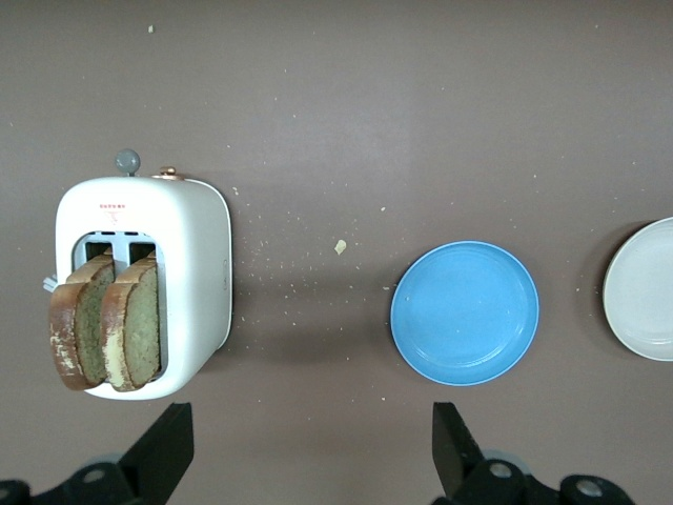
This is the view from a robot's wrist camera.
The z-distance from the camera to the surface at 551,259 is 55.2 cm.
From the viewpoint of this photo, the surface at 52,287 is 53.1 cm away.
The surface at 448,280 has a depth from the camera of 54.9 cm.
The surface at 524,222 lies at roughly 54.4 cm from the camera.
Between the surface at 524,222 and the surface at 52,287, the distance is 63.2 cm.
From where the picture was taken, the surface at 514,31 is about 50.9 cm away.
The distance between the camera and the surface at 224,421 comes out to 58.0 cm.
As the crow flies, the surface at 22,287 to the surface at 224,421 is 33.0 cm.
